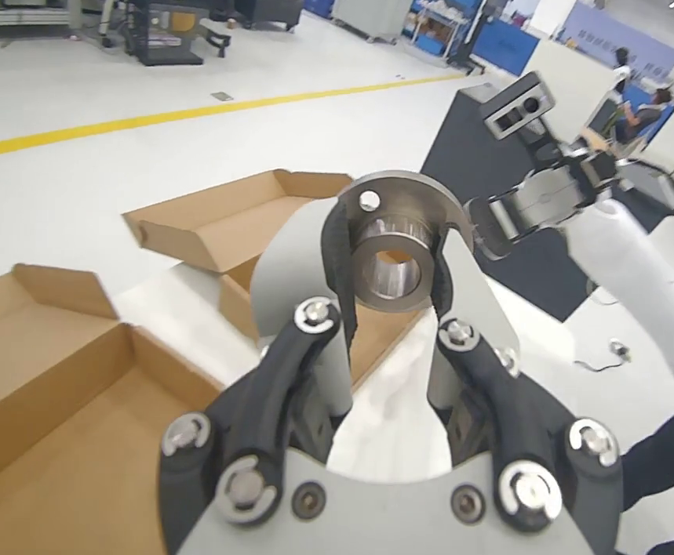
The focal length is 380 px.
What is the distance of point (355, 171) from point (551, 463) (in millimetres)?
2542

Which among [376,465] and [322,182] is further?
[322,182]

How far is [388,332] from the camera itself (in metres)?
0.571

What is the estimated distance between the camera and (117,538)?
0.341 m

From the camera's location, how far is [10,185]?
1526 mm

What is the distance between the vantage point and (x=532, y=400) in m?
0.077

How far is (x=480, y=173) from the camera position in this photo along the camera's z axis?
1.184m

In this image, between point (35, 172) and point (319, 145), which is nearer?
point (35, 172)

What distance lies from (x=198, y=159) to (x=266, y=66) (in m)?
1.814

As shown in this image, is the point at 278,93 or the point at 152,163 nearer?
the point at 152,163

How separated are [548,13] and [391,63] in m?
2.962

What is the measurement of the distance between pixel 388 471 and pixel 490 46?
6.497 m

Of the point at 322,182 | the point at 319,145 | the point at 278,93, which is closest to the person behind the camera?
the point at 322,182

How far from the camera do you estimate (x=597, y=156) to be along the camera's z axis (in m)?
0.278

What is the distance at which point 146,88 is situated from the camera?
2.355 metres

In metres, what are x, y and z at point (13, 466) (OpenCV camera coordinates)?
(-0.284, 0.165, 0.357)

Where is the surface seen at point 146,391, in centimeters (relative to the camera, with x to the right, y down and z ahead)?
(-20.1, 12.0, 43.1)

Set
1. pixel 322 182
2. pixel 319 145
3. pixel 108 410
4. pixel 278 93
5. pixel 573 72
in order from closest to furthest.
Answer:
pixel 108 410
pixel 322 182
pixel 573 72
pixel 319 145
pixel 278 93

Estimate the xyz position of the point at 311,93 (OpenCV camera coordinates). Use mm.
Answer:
(-236, -1607, 3184)

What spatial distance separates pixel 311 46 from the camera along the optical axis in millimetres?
4183

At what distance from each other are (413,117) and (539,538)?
403.2cm

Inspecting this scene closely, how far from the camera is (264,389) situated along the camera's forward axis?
80 millimetres

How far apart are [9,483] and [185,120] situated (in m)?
2.287
